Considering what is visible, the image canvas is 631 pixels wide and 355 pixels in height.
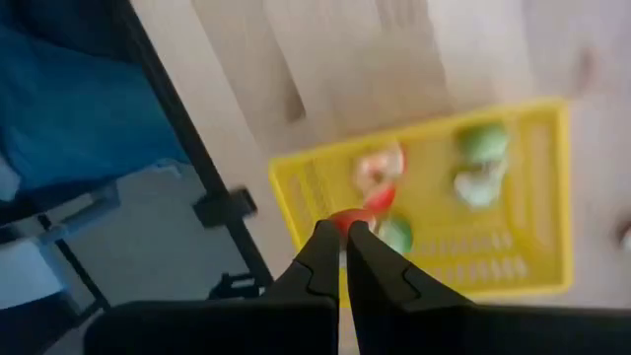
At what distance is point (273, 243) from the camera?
0.283 m

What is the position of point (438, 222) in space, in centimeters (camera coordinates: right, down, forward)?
(8.9, 3.1, 23.7)

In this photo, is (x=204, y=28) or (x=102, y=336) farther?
(x=204, y=28)

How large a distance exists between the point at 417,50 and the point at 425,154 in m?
0.067

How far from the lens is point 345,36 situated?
7.96 inches

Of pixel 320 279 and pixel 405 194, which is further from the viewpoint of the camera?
pixel 405 194

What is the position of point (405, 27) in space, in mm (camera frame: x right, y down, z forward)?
(53, -93, 193)

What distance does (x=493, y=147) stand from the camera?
182 mm

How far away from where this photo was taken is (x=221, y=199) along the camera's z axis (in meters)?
0.269

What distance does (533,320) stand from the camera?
0.117 ft

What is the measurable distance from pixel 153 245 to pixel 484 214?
4.590 feet

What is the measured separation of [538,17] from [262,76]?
0.170 m

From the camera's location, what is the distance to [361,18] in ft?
0.643

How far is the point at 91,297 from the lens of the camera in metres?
1.602

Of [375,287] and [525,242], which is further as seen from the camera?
[525,242]

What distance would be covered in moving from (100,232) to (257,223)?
4.741 feet

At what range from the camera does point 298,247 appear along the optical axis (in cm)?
20.5

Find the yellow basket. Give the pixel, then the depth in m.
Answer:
(537, 187), 0.176 m
